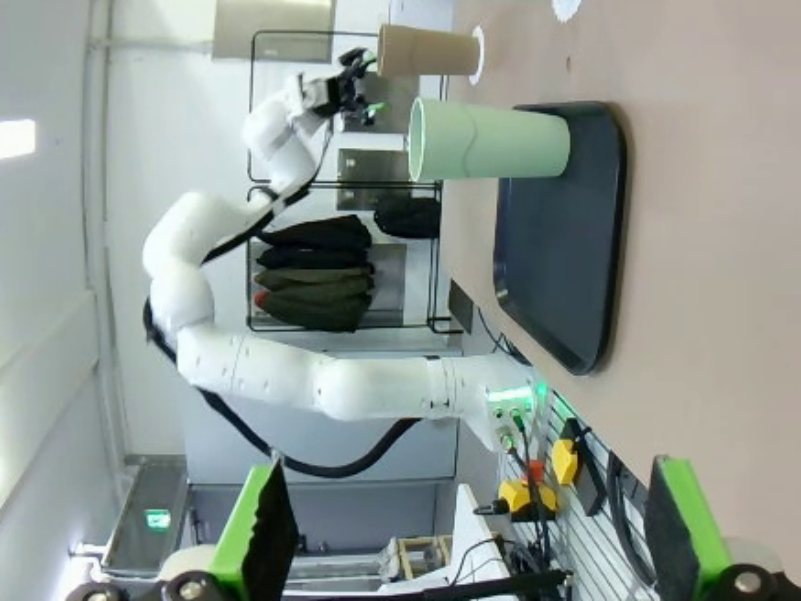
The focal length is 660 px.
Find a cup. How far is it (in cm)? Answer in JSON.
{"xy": [459, 142], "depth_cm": 63.5}
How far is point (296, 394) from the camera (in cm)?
106.7
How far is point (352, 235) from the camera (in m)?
4.316
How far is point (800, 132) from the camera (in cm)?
34.4
